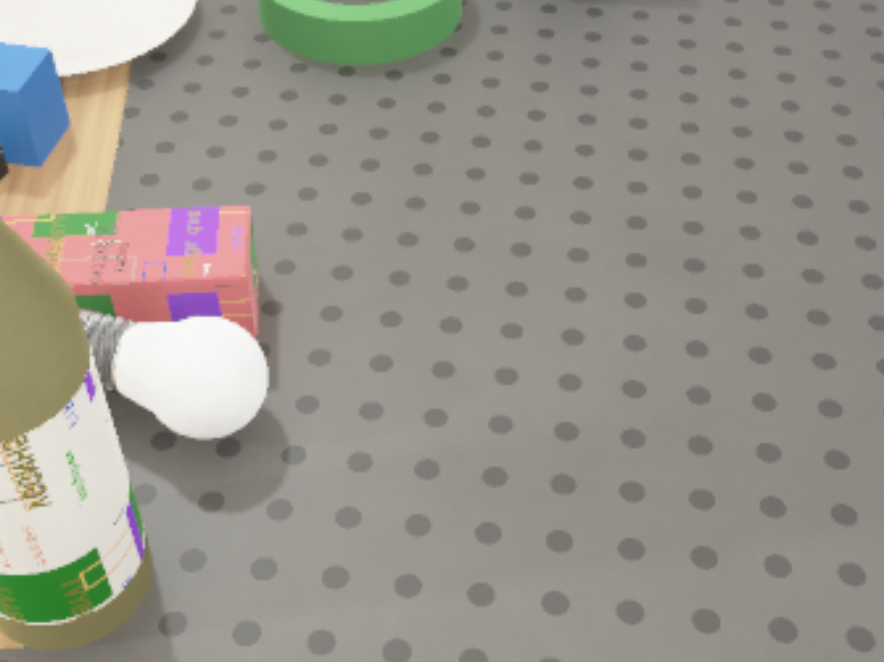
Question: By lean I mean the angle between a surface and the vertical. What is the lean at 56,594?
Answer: About 0°.

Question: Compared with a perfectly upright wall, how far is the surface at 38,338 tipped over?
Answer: About 22°.

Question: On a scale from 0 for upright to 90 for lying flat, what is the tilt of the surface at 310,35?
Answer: About 0°.

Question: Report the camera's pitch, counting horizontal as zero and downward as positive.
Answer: About 46°.

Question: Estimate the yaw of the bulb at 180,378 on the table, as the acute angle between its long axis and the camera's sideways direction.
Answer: About 18°.

